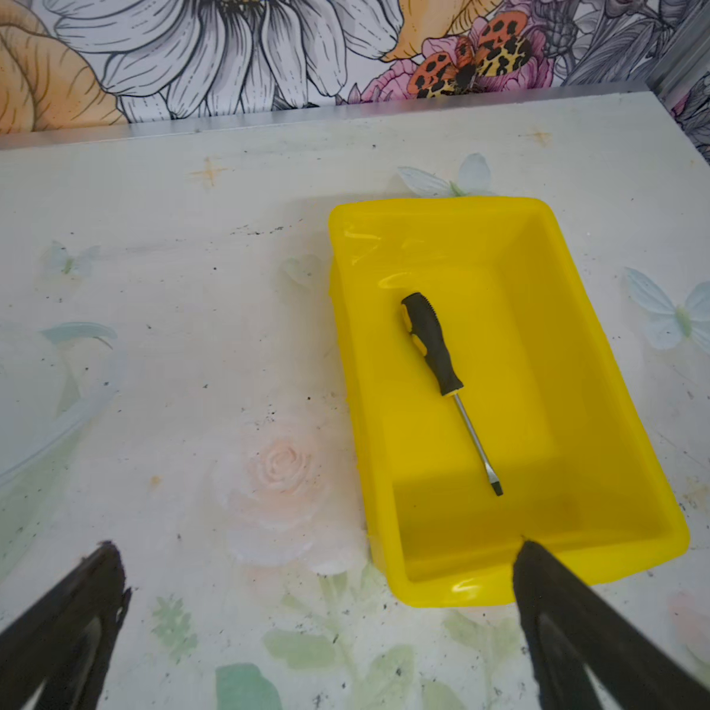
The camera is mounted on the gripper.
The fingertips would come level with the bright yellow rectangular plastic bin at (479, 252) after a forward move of 290 mm.
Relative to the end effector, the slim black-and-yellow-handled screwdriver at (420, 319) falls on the right.
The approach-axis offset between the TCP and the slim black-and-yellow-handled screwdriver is 235 mm.
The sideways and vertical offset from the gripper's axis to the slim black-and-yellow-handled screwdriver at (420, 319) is 83 mm right and 41 mm down.
